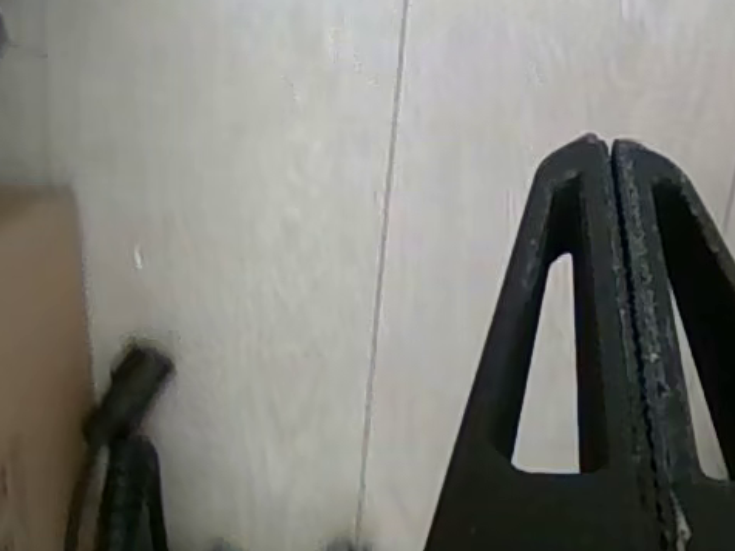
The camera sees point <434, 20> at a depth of 0.57 meters.
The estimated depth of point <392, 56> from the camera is 0.58 meters.
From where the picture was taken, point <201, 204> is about 0.64 meters away.
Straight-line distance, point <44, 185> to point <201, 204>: 0.10 meters.
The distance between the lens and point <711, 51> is 0.54 meters.
